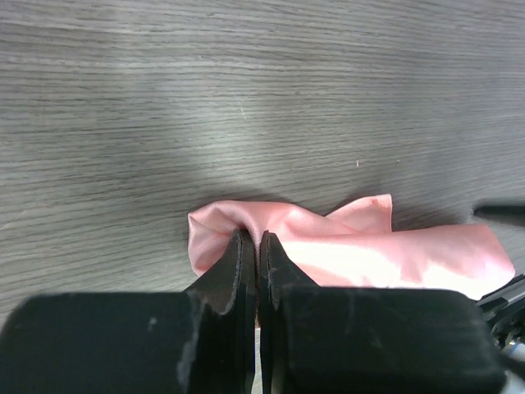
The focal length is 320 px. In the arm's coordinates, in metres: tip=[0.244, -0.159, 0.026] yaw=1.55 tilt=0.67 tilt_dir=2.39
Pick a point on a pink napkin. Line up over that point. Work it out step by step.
Pink napkin: at (349, 246)
Where the gripper would land: (241, 223)
Gap right in the picture ≈ 0.055 m
Gap up in the picture ≈ -0.018 m
Picture right, in the arm's axes = (cos(yaw), sin(yaw)) = (cos(1.55), sin(1.55)) = (0.021, 1.000)
Picture up, in the arm's axes = (-sin(yaw), cos(yaw)) = (-1.000, 0.021)
Move = gap right · picture right + gap up · picture up = 0.055 · (0.021, 1.000) + (-0.018) · (-1.000, 0.021) = (0.019, 0.055) m
New position = tip + move = (0.244, -0.159) + (0.019, 0.055) = (0.263, -0.104) m
Distance to move = √(0.019² + 0.055²) = 0.058 m
Lined up before moving (within 0.02 m)? 0.058 ≥ 0.02, so no
